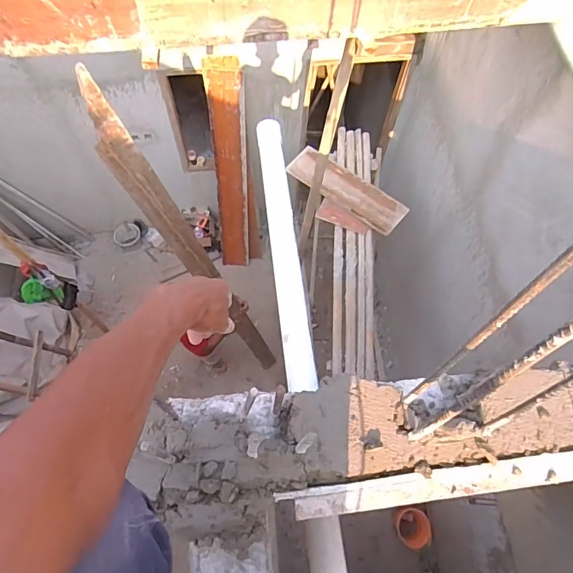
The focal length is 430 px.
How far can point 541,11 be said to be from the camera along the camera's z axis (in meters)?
1.561

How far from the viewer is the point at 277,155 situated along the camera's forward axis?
4.350ft

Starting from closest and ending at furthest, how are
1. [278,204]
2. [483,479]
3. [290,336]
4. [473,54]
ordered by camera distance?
[483,479]
[290,336]
[278,204]
[473,54]

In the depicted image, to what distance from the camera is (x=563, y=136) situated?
191.2cm

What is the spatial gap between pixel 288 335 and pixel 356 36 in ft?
3.772

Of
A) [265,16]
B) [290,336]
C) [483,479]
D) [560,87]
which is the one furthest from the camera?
[560,87]

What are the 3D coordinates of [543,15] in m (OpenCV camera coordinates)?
(0.950, -1.004, 1.580)

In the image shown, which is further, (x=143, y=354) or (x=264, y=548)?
(x=264, y=548)

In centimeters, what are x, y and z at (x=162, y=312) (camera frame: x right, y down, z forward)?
(-11.9, 2.5, 40.7)

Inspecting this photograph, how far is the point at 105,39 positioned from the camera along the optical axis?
4.636 feet

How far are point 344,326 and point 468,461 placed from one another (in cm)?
202.8

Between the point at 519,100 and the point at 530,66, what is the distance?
0.164 m

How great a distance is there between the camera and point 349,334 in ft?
8.696

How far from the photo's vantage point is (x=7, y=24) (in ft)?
4.321

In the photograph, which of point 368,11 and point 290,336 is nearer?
point 290,336

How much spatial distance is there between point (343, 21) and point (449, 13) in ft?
1.250

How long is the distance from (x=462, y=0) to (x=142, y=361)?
171.2 centimetres

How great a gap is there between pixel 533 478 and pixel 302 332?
569mm

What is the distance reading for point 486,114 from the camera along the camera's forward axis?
241.3 centimetres

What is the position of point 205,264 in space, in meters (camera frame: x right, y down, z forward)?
(-0.468, -0.128, 2.442)

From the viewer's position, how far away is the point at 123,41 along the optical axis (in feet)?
4.704

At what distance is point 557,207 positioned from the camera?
180.0cm

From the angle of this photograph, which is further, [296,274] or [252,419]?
[296,274]
